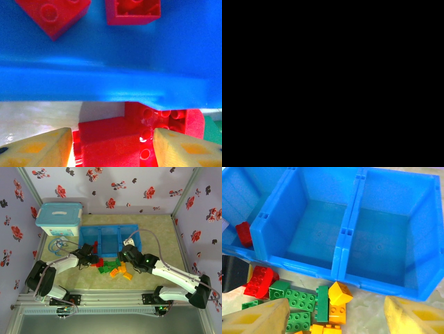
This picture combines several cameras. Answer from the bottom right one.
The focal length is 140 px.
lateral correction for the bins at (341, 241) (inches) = right: 0.4
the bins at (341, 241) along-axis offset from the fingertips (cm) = 13.0
